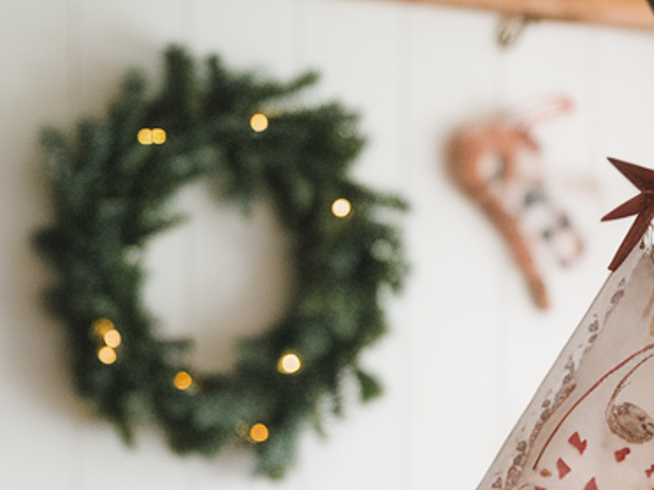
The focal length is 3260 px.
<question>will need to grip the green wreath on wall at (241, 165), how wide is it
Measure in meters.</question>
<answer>Approx. 0.391 m</answer>
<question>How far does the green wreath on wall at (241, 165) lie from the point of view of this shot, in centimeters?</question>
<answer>Approx. 349.1 cm</answer>
